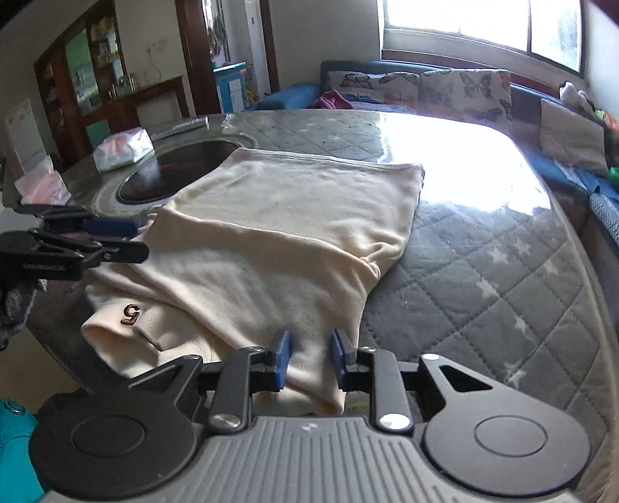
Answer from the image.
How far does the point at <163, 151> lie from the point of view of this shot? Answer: Roughly 21.2in.
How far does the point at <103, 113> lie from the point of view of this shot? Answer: Roughly 65.9in.
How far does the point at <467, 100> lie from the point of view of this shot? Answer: Roughly 53.7in.
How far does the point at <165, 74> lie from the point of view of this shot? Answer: Roughly 82.2in.
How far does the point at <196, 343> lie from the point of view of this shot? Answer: Roughly 7.1in.
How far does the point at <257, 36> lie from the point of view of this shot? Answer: Roughly 130.7in.
